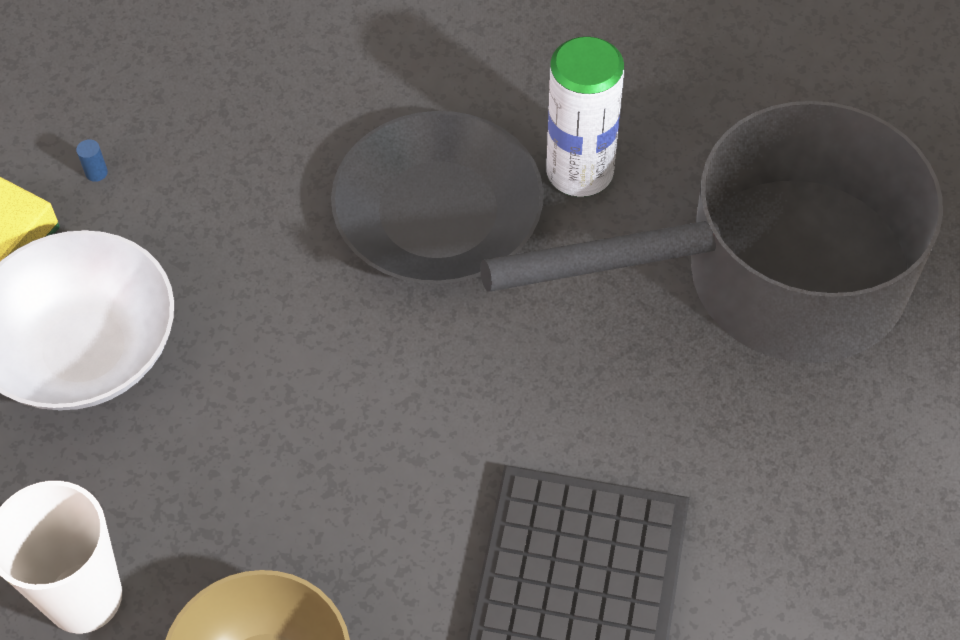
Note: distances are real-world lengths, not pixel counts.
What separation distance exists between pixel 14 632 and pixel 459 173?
477mm

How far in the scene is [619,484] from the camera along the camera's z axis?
1130mm

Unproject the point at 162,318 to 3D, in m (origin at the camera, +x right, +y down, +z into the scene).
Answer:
(-0.231, -0.001, 1.174)

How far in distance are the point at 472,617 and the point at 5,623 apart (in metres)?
0.314

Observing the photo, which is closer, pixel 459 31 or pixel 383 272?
pixel 383 272

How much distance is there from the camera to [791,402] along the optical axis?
45.75 inches

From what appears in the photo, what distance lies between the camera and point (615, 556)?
42.66 inches

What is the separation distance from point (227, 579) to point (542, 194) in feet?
1.266

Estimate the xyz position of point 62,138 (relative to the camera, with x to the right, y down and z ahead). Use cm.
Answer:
(-33.5, -14.6, 129.5)

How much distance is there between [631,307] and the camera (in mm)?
1205

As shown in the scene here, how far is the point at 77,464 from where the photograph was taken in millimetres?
1143

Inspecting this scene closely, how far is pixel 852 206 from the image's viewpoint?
1.246 m

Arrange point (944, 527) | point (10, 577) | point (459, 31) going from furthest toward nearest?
1. point (459, 31)
2. point (944, 527)
3. point (10, 577)

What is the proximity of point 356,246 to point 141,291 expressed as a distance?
16.3cm

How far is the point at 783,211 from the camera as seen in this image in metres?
1.244

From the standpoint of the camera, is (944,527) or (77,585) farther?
(944,527)

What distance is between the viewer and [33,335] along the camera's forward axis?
3.915ft
